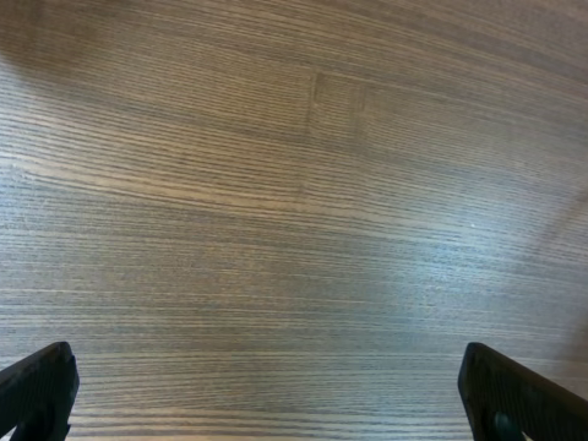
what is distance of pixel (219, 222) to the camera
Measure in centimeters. That's 23.9 cm.
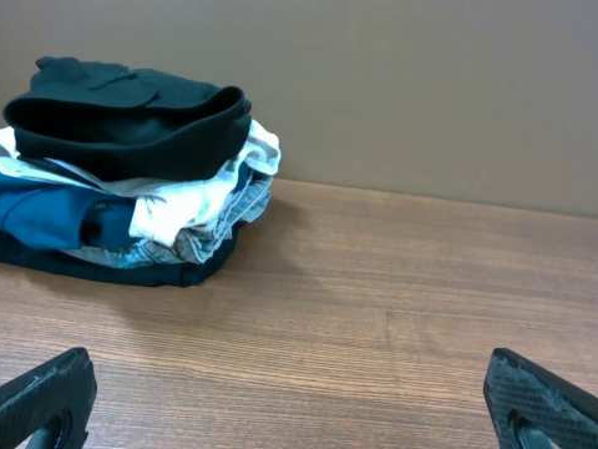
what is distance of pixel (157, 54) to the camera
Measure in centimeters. That's 53.8 cm.
